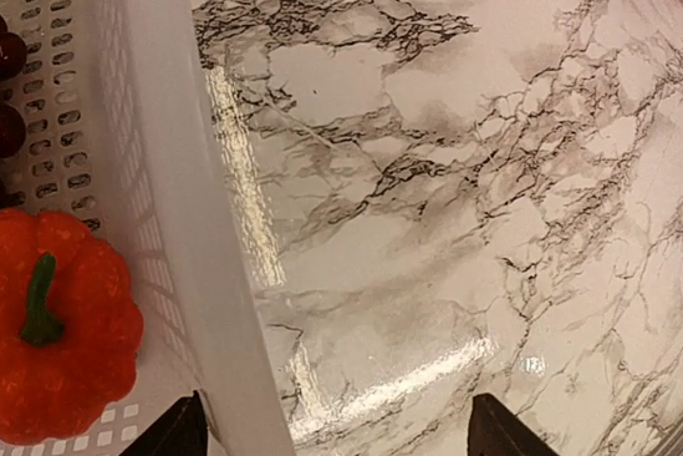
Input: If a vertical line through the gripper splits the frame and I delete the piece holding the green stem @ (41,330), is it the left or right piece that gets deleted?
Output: Left
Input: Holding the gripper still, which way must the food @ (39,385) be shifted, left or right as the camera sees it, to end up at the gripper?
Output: Right
